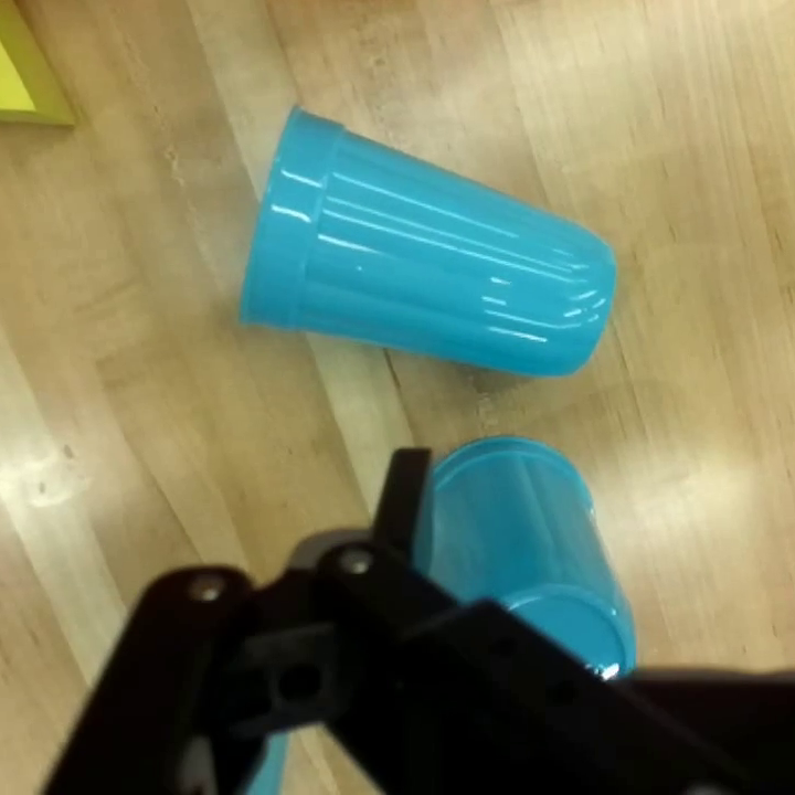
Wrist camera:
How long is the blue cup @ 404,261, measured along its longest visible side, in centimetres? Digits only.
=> 11.8
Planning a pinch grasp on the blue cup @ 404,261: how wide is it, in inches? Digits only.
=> 2.4
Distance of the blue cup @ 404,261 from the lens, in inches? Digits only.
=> 10.1
